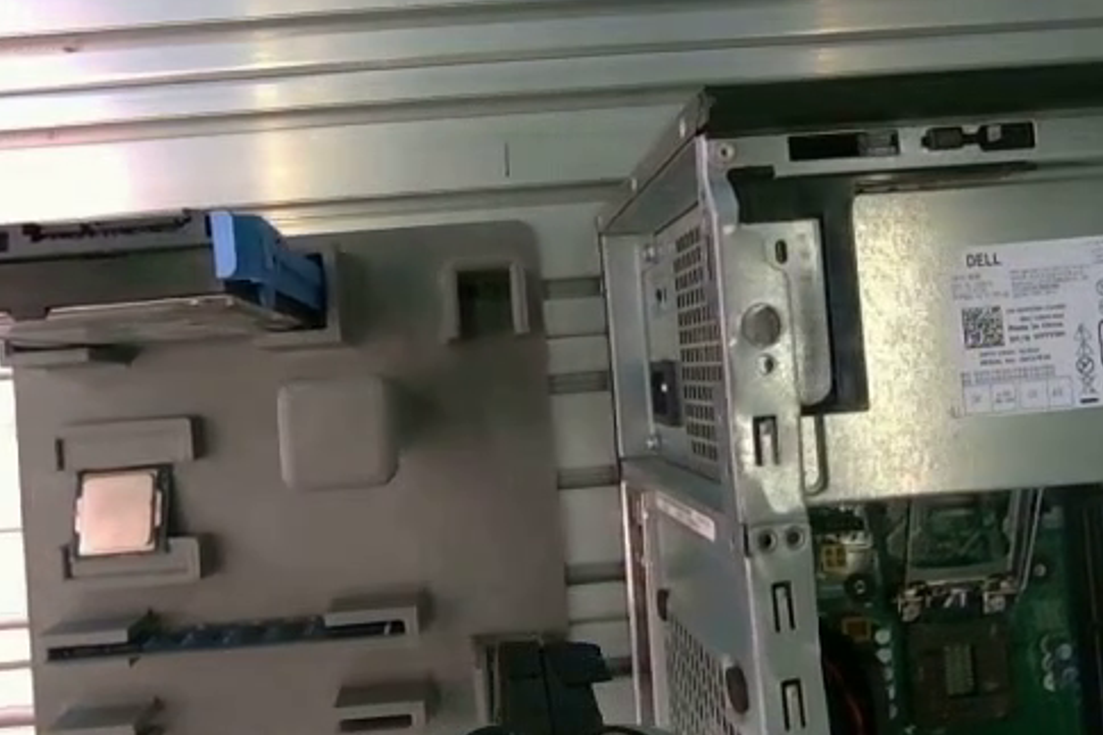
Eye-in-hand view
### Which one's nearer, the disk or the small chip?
disk

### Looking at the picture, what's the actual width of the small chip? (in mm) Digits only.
34

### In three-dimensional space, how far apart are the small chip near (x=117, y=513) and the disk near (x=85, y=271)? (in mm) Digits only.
165

